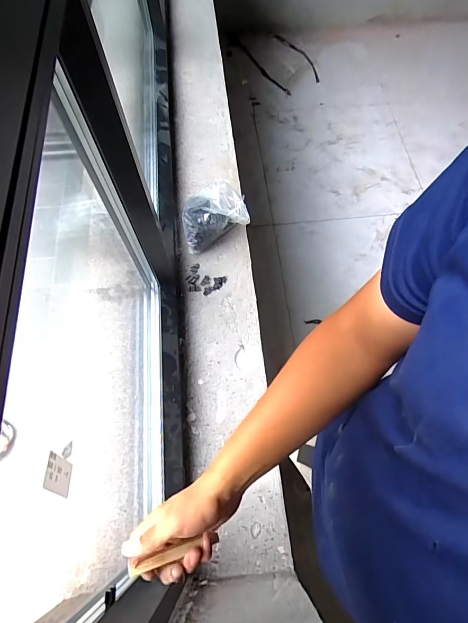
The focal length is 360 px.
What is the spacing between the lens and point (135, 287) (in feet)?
3.13

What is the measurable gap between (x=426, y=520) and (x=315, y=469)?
34.1 cm

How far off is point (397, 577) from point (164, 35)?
1732 millimetres

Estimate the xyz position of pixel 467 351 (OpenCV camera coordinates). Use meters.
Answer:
(0.133, 0.023, 0.203)

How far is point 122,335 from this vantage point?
35.69 inches

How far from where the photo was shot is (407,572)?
238 mm

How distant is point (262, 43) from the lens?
236.8 cm

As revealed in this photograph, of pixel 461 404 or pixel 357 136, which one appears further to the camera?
pixel 357 136

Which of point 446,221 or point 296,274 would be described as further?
point 296,274

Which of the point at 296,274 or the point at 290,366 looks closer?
the point at 290,366

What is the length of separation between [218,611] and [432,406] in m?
0.51

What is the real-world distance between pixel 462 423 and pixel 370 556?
154 mm

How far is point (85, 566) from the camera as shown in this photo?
70.5cm

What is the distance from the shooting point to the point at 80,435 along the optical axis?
0.86 m

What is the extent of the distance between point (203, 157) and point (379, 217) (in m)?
1.01

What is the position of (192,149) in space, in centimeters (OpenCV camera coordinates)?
(-13.3, -52.6, 115.9)

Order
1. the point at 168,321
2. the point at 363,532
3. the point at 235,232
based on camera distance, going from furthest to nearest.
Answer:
the point at 235,232, the point at 168,321, the point at 363,532

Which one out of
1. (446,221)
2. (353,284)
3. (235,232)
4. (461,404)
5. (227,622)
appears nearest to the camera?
(461,404)

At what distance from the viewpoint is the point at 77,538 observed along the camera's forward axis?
74.8 centimetres

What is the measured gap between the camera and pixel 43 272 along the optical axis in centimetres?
210.9

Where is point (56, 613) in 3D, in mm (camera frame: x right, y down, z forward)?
(-301, 513, 606)

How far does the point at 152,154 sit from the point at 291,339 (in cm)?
88.6

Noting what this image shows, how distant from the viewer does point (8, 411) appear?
6.677ft
